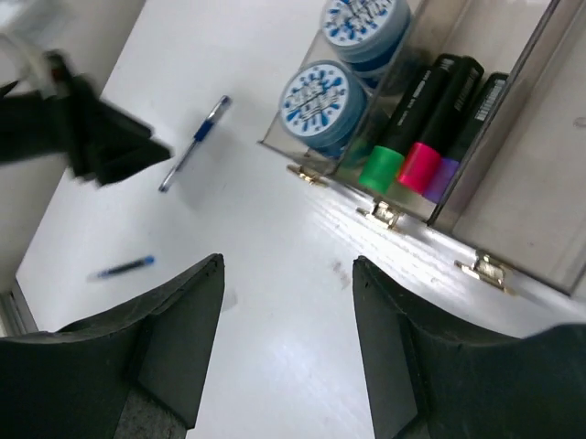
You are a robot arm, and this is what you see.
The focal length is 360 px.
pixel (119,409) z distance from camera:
7 cm
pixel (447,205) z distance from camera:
22 cm
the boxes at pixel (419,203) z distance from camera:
29 cm
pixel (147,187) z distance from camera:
49 cm
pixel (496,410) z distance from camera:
5 cm
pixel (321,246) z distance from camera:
33 cm
